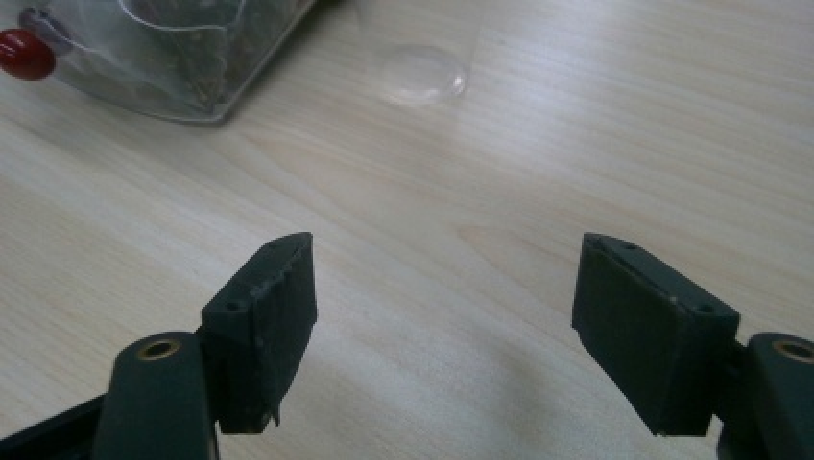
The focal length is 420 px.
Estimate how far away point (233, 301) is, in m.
0.067
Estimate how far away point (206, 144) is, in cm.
17.2
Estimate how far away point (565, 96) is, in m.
0.193
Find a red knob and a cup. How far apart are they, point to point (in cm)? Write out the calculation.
Red knob: at (25, 54), depth ≈ 14.9 cm
Cup: at (419, 33), depth ≈ 15.8 cm
Difference across the image ≈ 14.2 cm
Depth difference = 15.8 − 14.9 = 0.9 cm
Distance = √(difference across the image² + depth difference²) = √(14.2² + 0.9²) = 14.2 cm
